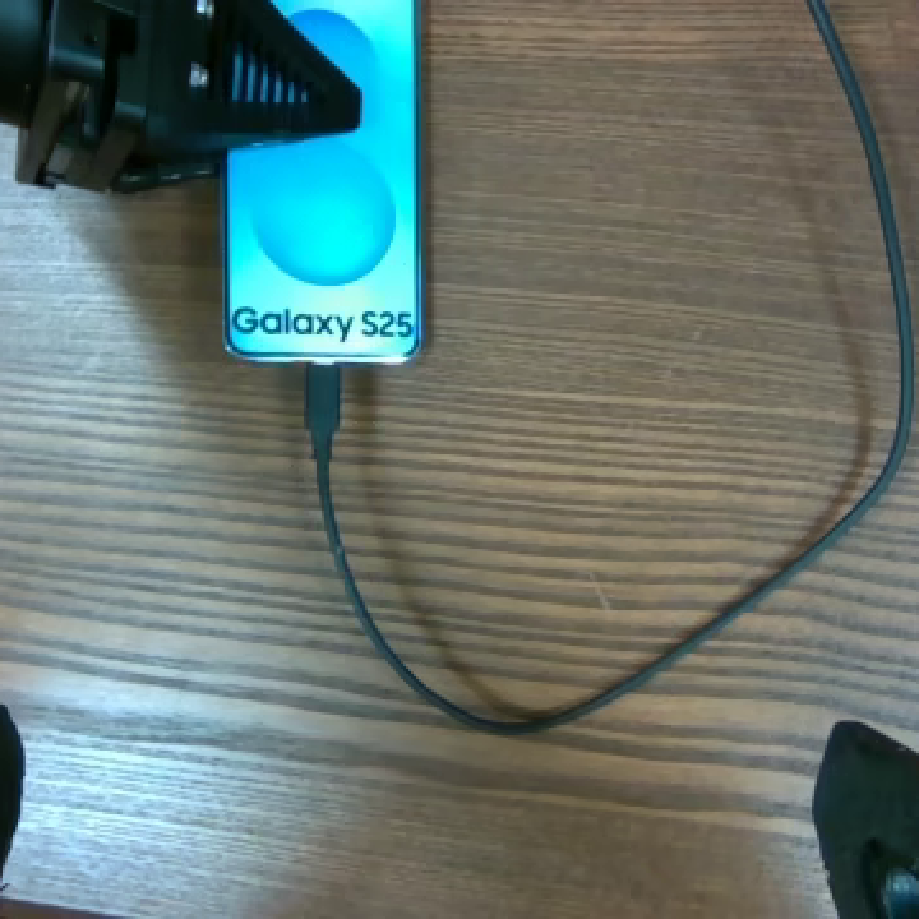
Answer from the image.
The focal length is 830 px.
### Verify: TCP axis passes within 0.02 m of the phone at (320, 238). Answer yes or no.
no

